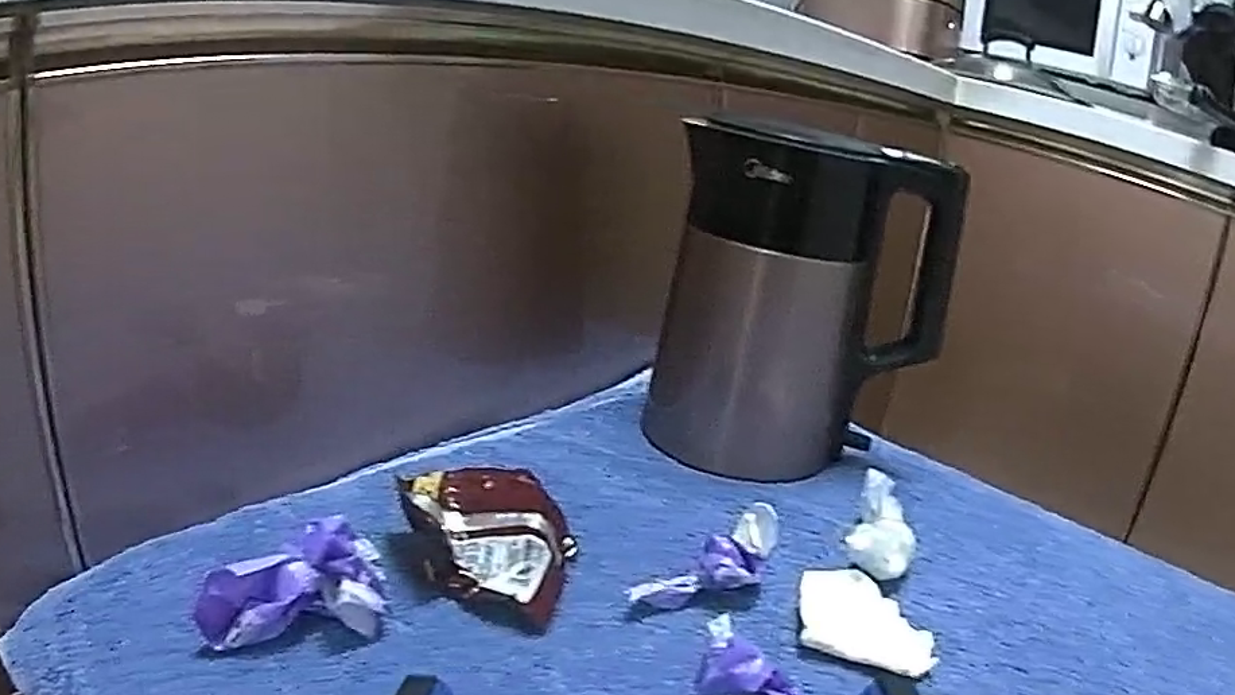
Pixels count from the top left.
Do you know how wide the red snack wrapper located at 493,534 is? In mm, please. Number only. 95
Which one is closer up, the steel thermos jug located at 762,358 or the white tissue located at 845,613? white tissue
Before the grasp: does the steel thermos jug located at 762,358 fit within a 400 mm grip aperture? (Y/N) Y
